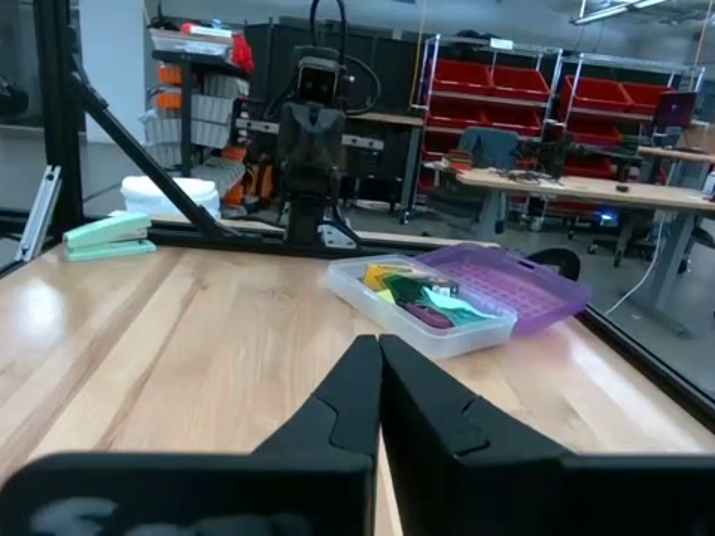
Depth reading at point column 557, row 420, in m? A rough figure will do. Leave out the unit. 0.4
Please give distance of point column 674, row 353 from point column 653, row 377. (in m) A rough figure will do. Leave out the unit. 2.5
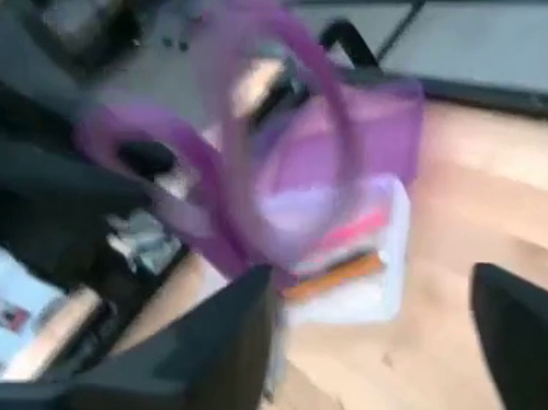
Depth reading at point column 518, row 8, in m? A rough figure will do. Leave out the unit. 1.7
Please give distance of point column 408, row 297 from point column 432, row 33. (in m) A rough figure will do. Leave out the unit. 1.8
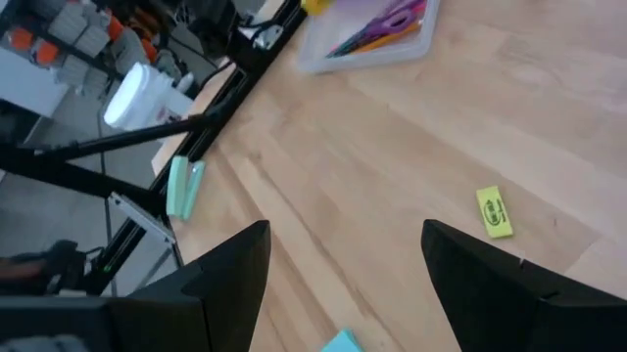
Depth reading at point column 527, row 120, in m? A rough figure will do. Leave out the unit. 0.3
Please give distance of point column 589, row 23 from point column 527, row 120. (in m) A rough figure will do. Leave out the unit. 0.1
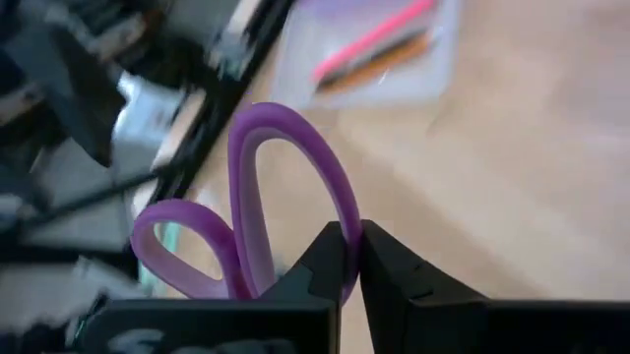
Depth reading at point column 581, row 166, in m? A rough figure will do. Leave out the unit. 0.2
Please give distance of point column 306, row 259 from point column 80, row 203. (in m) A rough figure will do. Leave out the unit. 0.5
